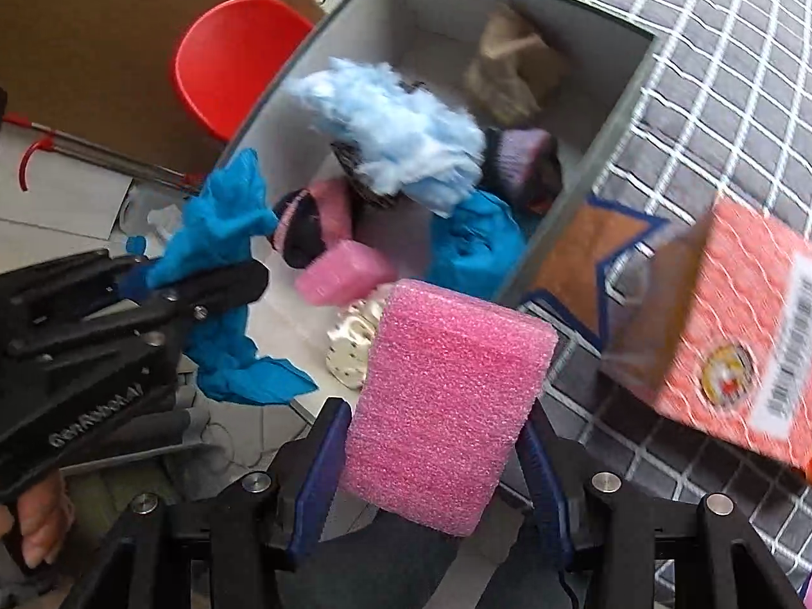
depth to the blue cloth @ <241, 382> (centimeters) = 16
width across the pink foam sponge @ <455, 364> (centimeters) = 4
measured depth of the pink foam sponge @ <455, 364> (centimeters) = 10
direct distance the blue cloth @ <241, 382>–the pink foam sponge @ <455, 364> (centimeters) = 11
